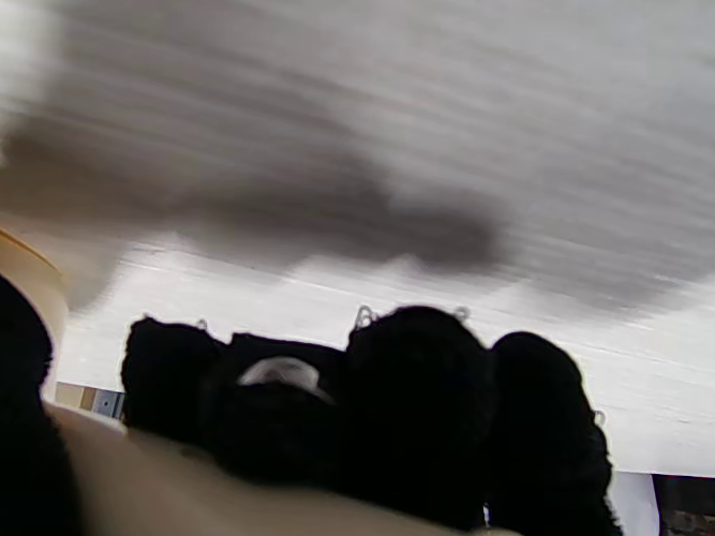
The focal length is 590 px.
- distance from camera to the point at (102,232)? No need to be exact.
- 0.11 m
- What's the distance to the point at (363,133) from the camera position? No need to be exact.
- 0.07 m
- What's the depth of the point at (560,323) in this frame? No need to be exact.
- 0.13 m
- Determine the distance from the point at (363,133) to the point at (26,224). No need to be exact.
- 0.08 m
